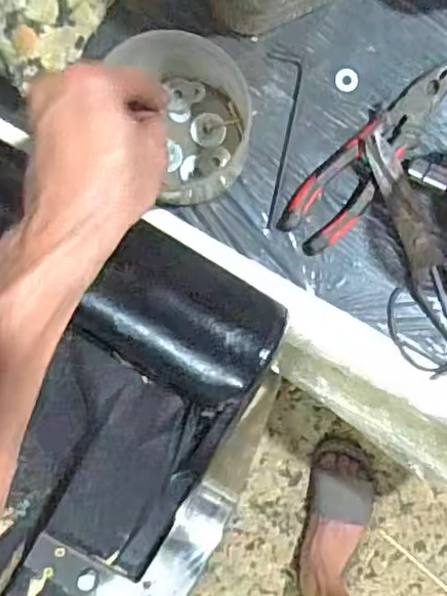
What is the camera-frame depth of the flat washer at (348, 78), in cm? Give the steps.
Edge pixels: (346, 67), (346, 93)
Physical size parallel to the image plane ≈ 2.2 cm
Apparent size = 93 - 67 = 26 px
Focal length ≈ 620 px
Depth = focal length × physical size / apparent size = 620 × 2.2 / 26 = 52.5 cm
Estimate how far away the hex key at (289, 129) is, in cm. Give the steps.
Edge pixels: (273, 50), (271, 228)
Physical size parallel to the image plane ≈ 15.5 cm
Apparent size = √((273 - 271)² + (228 - 50)²) = 178 px
Depth = focal length × physical size / apparent size = 620 × 15.5 / 178 = 54.0 cm
